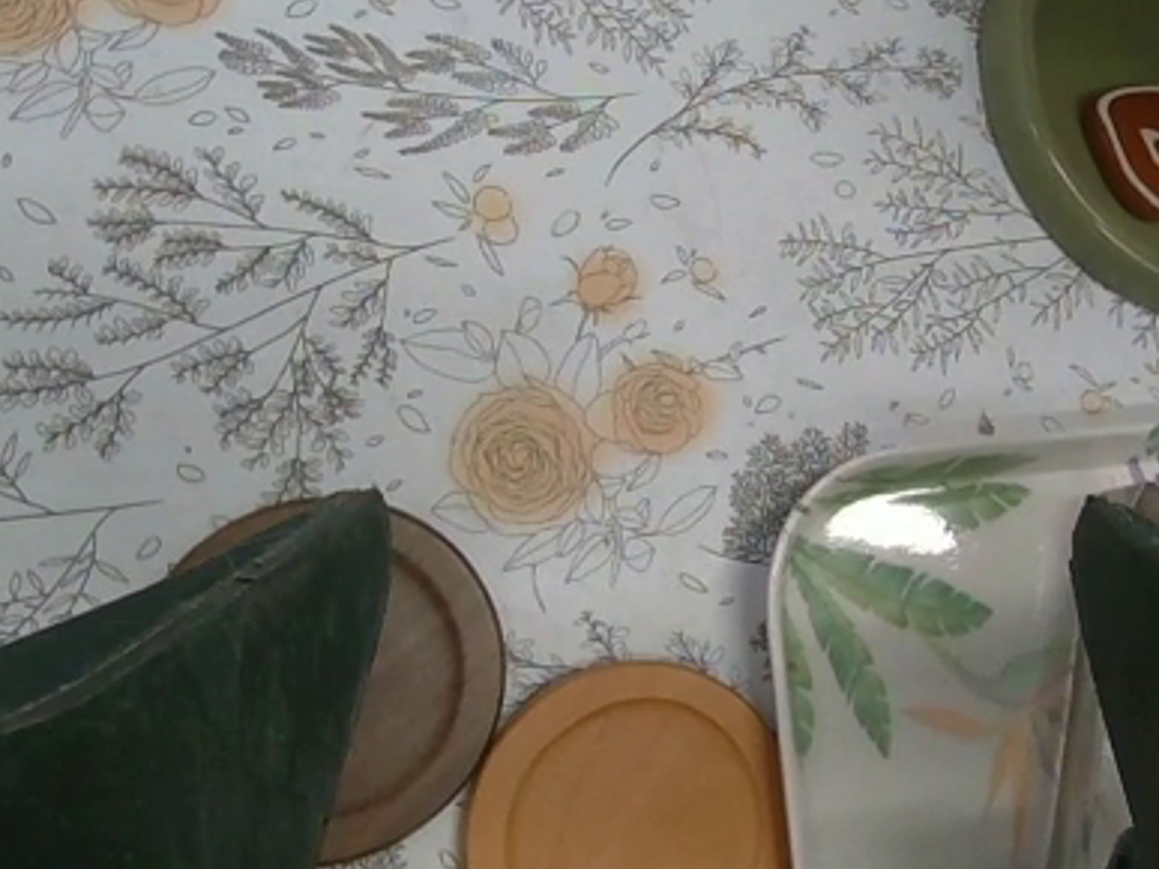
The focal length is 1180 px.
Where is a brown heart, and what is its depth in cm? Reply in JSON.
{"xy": [1148, 133], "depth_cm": 39.5}
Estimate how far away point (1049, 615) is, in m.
0.360
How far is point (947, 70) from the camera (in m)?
0.389
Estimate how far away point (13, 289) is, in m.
0.290
